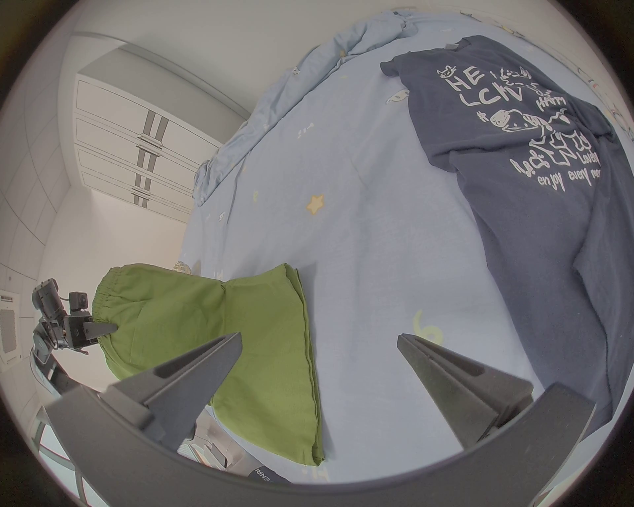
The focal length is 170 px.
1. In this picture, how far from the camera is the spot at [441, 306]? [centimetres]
12.4 cm
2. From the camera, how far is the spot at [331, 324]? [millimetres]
186 mm
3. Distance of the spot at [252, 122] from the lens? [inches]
22.1 in
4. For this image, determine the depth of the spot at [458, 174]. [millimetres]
130 mm
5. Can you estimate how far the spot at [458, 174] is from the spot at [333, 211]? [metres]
0.157 m
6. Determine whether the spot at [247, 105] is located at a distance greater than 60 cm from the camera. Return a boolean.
true
